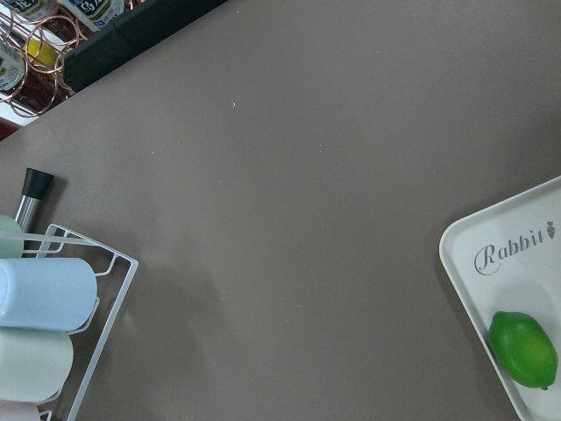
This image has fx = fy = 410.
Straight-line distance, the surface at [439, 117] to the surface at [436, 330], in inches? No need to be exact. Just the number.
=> 9
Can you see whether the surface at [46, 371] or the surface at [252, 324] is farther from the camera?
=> surface at [252, 324]
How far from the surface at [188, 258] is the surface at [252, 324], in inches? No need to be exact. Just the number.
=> 4
